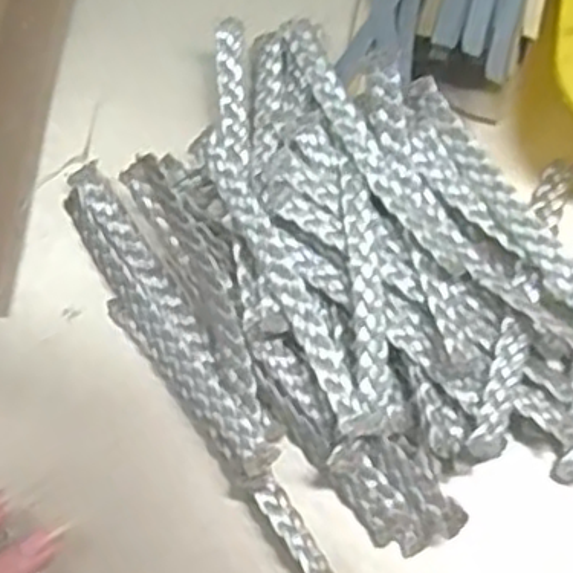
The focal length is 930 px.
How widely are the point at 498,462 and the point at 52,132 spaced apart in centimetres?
22.7

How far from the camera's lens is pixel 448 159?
0.39 metres

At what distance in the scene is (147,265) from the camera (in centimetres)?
37.7

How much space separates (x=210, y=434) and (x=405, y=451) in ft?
0.24

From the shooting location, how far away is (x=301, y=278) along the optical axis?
14.10 inches

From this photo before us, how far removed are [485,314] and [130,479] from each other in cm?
15.2

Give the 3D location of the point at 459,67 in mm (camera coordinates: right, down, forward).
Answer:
(73, -93, 406)

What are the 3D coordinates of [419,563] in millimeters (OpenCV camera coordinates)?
(49, 103, 349)

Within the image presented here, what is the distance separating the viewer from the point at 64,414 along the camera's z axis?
357 mm

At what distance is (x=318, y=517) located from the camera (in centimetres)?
35.1

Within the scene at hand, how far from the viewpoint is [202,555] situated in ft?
1.13

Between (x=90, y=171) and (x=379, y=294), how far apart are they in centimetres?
12.8

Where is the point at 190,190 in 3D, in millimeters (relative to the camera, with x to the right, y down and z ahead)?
(-39, -39, 376)

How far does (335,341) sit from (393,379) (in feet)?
0.09

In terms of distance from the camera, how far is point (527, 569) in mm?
352

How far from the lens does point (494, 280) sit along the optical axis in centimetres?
36.7

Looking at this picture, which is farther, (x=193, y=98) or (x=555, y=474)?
(x=193, y=98)

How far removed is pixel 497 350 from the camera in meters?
0.36
